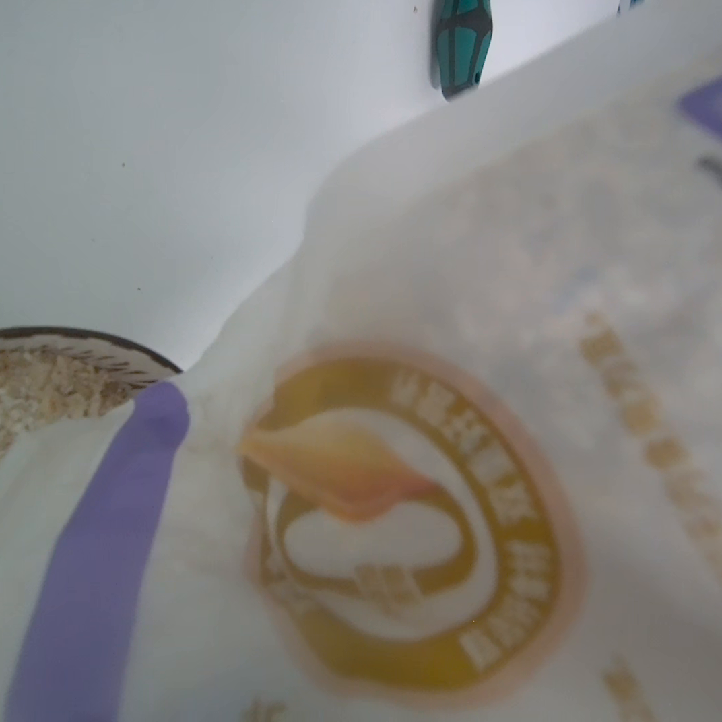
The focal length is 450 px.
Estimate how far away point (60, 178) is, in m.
0.14
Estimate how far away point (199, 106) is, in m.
0.17
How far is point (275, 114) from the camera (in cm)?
19.4
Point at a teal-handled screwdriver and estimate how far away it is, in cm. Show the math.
Location: (461, 33)
Endpoints: (439, 6), (490, 6)
Apparent size = 490 - 439 = 51 px
True size ≈ 2.8 cm
Distance = focal length · true size / apparent size = 450 · 2.8 / 51 = 24.7 cm
